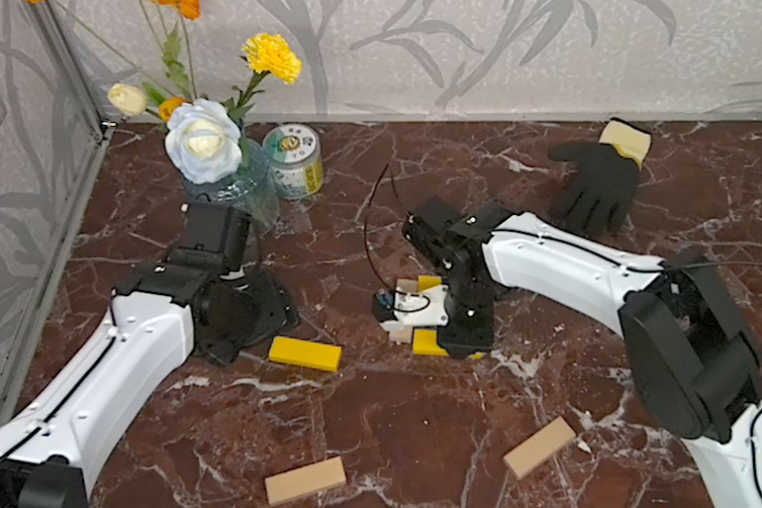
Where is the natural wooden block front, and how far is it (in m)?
(328, 473), 0.858 m
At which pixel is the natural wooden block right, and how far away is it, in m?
(527, 456), 0.875 m
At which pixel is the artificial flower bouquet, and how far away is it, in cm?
(205, 144), 75.6 cm
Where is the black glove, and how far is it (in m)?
(599, 180), 1.157 m
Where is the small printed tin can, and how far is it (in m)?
(293, 152), 1.076 m
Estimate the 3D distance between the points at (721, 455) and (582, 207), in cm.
55.2
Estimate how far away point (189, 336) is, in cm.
60.1
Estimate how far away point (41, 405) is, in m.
0.481
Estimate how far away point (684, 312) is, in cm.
62.1
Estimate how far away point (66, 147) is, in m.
1.203
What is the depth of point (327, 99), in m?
1.251
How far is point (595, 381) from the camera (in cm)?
93.9
